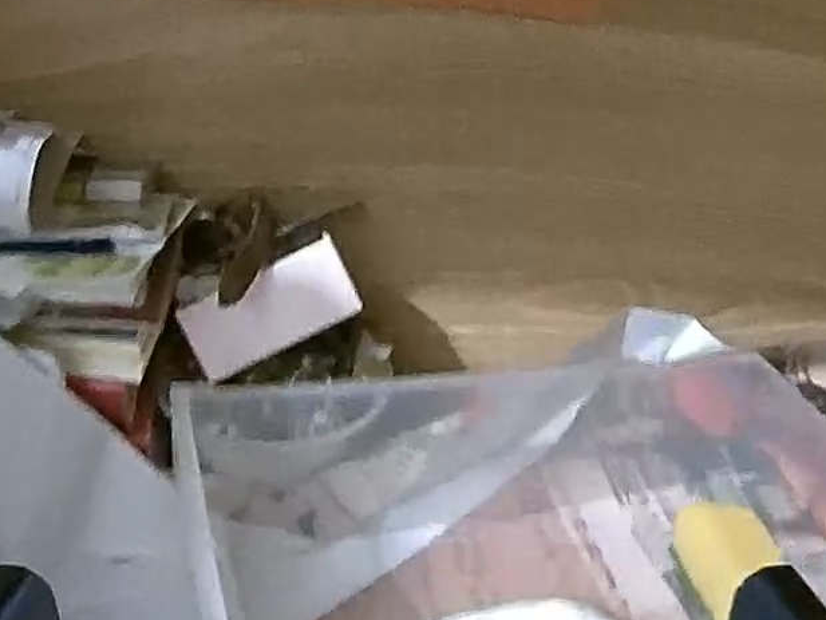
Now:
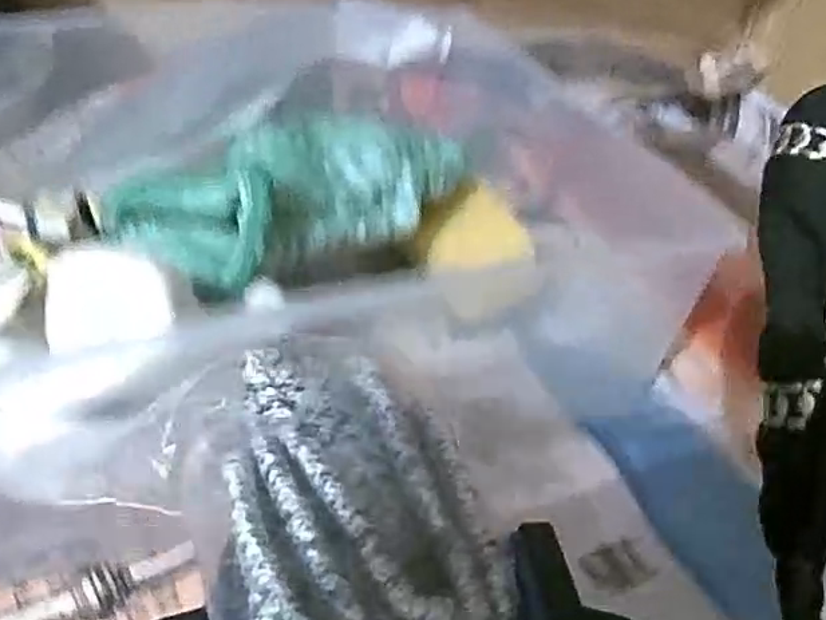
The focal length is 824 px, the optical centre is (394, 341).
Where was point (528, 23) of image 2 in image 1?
[782, 320]
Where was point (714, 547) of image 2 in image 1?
out of view
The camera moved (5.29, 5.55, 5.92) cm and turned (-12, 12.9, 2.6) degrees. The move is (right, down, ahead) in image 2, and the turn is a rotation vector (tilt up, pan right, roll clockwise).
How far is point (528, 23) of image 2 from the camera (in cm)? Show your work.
In image 1: (782, 320)
Lens distortion: too large to triangulate
Depth ≈ 43.2 cm
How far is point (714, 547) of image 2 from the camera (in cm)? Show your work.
In image 1: out of view, so can't triangulate
Depth ≈ 21.6 cm
